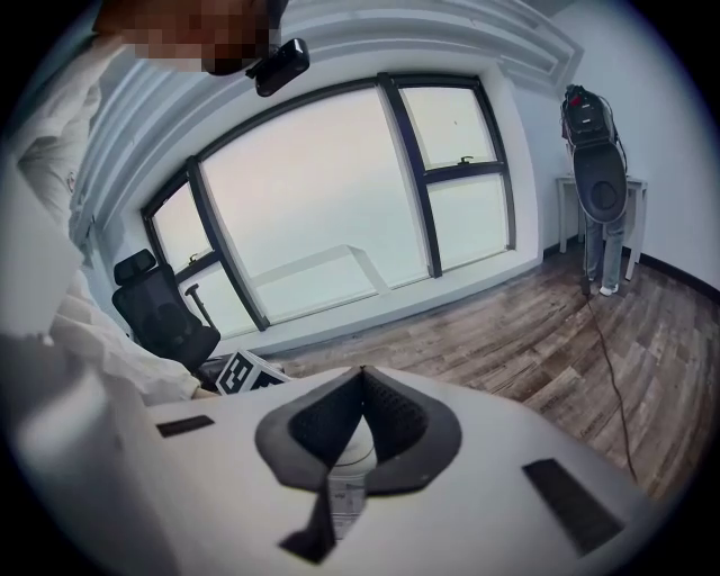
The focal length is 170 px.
Tell me the distance from the viewpoint to pixel (406, 177). Answer: 1.16 m
So how far away from us is pixel (259, 323) in this picture? Answer: 1.44 m
Is the camera more than 2 m away from pixel (479, 163)? Answer: nope
How far is pixel (399, 197) from where the picture was taken? Answer: 1.23 m
Give me the range from the camera to pixel (278, 336). Answer: 1.29 m
Give me the range from the camera to pixel (469, 250). Answer: 1.40 m
